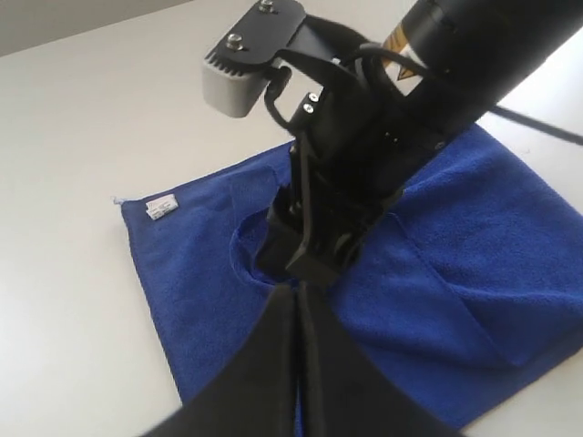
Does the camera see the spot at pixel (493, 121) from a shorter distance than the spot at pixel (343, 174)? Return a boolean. False
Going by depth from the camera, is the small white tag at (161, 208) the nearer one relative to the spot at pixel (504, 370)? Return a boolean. False
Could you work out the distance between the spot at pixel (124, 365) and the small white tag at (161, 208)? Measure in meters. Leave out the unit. 0.143
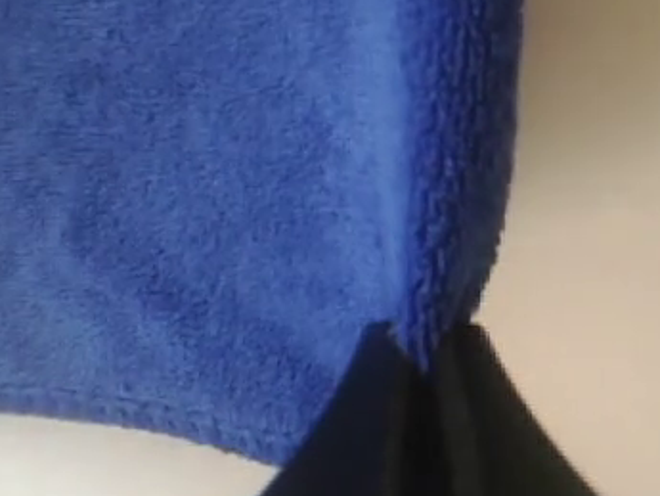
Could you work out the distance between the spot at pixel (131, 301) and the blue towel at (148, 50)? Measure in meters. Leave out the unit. 0.044
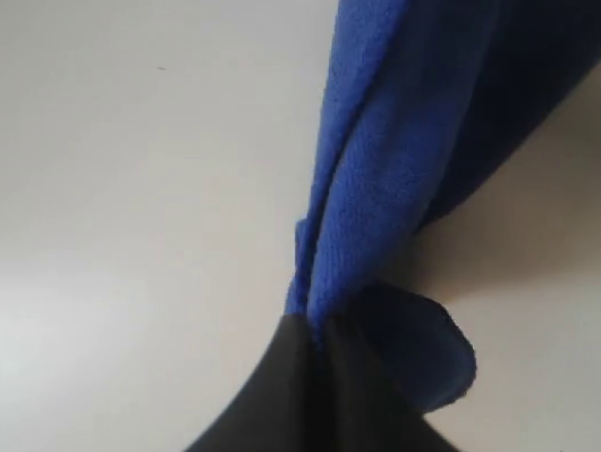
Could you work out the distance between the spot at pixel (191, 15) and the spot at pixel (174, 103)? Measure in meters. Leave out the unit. 0.062
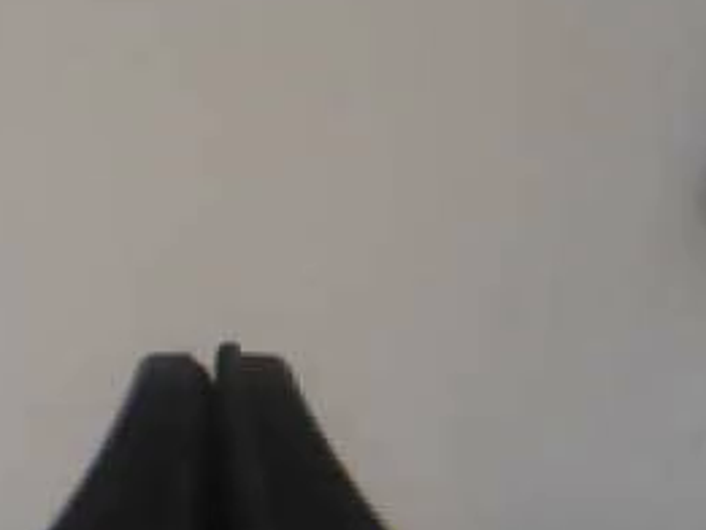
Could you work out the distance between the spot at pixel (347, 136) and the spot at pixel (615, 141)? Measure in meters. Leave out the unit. 0.061
